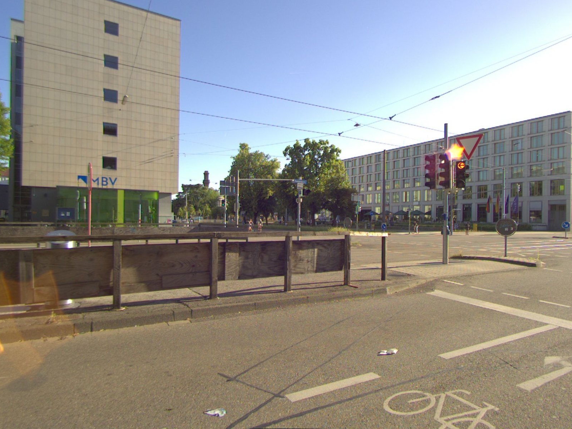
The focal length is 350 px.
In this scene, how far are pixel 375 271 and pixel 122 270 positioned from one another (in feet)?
20.4

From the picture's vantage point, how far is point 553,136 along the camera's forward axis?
7202 cm

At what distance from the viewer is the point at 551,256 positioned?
1376cm

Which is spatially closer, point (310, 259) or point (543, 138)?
point (310, 259)

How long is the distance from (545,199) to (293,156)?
53281mm

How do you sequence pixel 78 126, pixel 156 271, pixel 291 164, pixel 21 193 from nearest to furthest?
pixel 156 271 → pixel 78 126 → pixel 21 193 → pixel 291 164

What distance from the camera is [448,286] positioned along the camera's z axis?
7.70 metres

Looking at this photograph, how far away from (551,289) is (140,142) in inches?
1478

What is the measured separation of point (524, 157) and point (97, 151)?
81.9m

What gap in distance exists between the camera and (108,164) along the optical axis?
35.8m

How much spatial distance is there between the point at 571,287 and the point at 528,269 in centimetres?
259

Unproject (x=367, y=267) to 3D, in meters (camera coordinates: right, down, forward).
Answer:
(2.28, 1.43, 9.85)

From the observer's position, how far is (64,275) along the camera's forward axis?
4.77 m

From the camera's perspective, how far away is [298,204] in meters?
71.2

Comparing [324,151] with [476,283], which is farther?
[324,151]

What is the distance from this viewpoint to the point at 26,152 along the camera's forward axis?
106 feet

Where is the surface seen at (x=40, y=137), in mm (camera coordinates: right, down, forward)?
(-22871, -6889, 32842)

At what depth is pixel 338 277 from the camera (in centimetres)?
778

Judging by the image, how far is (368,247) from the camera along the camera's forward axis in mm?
17170

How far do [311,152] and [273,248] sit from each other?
63143 millimetres

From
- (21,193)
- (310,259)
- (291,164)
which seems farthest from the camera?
(291,164)

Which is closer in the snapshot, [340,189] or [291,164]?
[340,189]

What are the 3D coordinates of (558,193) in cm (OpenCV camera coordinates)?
(5488, -402, 7082)
